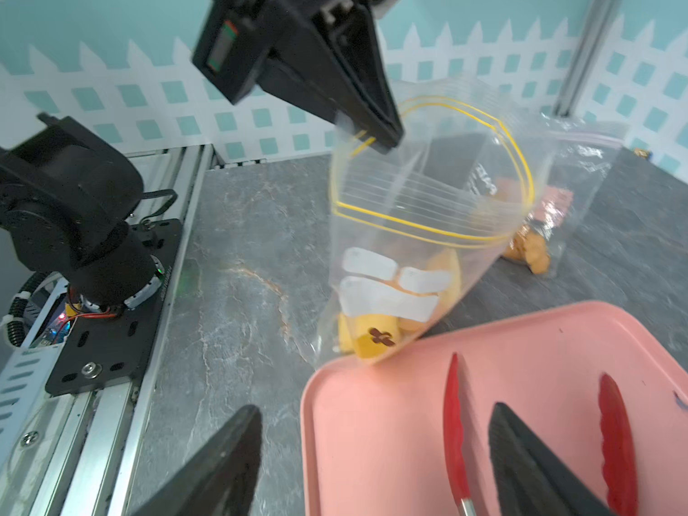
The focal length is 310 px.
Moving straight along its axis, the tool tip reaches the level of the tray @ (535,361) after fourteen centimetres.
The off-center distance of the tray from the gripper centerline is fourteen centimetres right.
